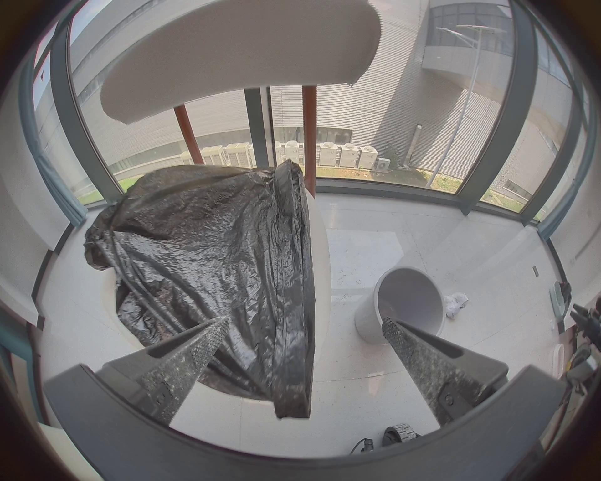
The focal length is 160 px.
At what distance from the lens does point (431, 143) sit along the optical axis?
731mm

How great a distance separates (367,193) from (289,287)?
3.209ft

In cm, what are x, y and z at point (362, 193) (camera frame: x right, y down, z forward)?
(40.1, -30.3, 97.6)

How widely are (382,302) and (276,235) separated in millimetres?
541

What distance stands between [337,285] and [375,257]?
0.798 feet

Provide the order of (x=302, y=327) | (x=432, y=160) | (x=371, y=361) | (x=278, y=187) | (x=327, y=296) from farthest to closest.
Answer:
1. (x=432, y=160)
2. (x=371, y=361)
3. (x=278, y=187)
4. (x=327, y=296)
5. (x=302, y=327)

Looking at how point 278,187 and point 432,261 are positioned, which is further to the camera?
point 432,261

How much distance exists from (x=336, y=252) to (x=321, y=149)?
58.3cm

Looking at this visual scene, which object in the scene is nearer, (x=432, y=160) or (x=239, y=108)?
(x=239, y=108)

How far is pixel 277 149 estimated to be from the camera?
0.845 m

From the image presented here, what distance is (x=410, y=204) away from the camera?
97.3cm

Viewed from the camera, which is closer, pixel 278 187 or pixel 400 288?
pixel 278 187

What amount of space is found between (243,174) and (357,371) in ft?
2.156

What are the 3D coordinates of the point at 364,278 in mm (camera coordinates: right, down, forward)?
(280, 158, 663)

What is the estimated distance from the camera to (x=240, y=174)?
252 mm

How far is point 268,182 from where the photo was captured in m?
0.267

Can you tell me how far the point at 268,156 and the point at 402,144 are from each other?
76.9 centimetres

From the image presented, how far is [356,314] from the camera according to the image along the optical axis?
543 mm

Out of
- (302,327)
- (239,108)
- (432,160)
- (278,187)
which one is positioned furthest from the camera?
(432,160)

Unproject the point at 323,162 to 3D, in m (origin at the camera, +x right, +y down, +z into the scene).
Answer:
(0.145, -0.468, 0.909)

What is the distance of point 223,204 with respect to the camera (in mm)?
223

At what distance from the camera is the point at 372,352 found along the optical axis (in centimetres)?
48.3

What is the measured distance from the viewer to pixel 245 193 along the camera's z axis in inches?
9.50
